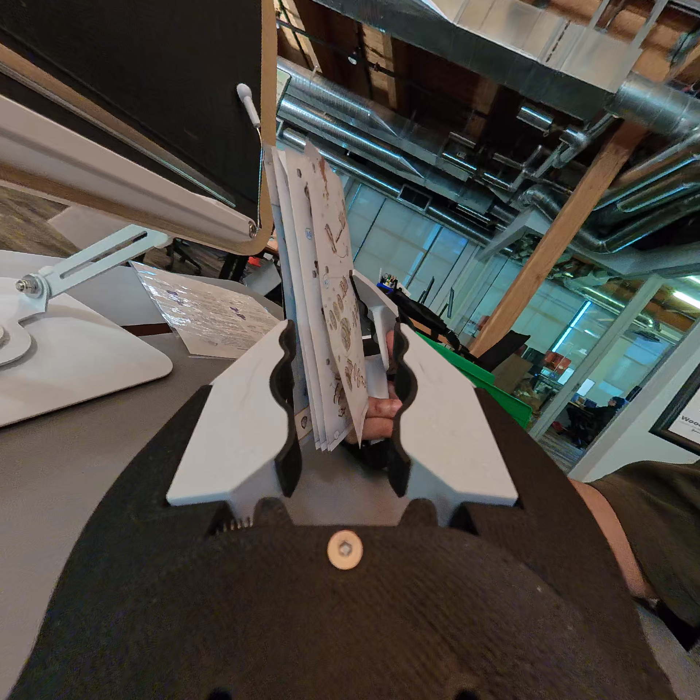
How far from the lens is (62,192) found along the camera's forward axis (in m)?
0.118

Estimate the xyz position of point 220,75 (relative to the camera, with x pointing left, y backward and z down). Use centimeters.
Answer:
(8.2, -18.5, -17.3)

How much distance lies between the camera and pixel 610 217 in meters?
3.127

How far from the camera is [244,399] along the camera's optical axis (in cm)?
8.6

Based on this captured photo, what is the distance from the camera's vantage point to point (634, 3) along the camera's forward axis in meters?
2.084

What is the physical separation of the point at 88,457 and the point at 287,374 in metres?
0.138

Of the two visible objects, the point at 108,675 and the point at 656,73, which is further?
the point at 656,73

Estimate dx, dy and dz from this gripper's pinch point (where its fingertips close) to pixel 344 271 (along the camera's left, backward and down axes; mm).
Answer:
(3, -32, -35)

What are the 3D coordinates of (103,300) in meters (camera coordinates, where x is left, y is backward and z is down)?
(0.260, -0.309, -0.052)

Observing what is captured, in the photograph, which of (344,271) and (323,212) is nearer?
(323,212)

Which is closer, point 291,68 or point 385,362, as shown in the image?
point 385,362

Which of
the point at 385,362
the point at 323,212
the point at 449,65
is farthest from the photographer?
the point at 449,65

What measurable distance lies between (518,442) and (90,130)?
18.5 cm

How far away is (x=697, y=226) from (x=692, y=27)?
161.1 centimetres

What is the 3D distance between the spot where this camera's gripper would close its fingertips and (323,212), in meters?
0.060

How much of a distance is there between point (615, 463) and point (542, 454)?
128.97 inches

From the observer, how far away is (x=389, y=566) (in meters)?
0.048

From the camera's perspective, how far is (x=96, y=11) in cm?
11.5

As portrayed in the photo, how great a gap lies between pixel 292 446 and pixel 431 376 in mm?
49

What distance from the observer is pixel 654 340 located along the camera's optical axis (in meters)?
4.320

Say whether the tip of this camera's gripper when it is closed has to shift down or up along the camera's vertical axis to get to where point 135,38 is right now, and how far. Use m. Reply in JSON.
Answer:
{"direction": "up", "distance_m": 0.124}

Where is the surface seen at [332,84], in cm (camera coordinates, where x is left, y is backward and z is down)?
(25.3, -420.6, -379.8)

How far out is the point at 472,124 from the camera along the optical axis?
149.12 inches

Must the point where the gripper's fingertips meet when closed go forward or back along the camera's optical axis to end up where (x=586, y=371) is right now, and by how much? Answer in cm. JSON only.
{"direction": "forward", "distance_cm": 326.0}

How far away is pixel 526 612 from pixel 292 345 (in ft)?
0.330

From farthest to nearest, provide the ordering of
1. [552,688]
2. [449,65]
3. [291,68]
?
1. [291,68]
2. [449,65]
3. [552,688]

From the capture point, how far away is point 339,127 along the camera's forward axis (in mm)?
4812
